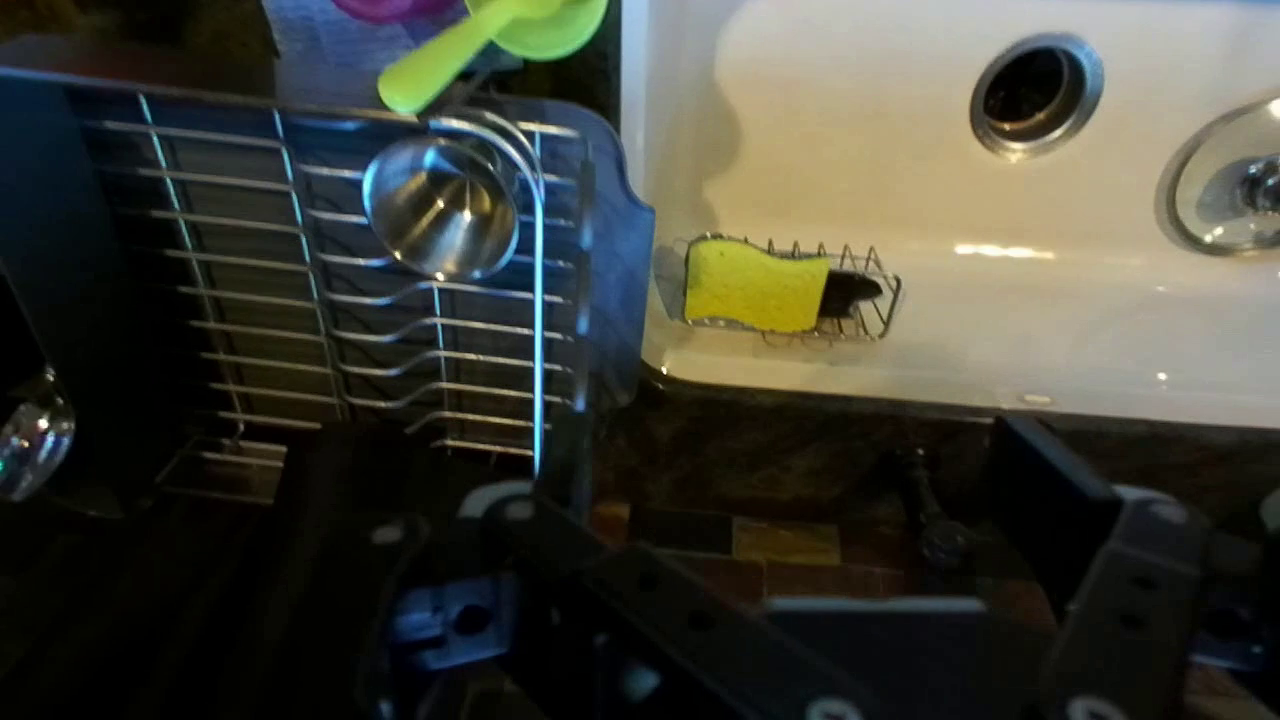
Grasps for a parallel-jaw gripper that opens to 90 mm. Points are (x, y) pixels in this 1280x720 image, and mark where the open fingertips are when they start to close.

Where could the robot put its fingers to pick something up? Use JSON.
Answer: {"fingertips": [[902, 547], [981, 545]]}

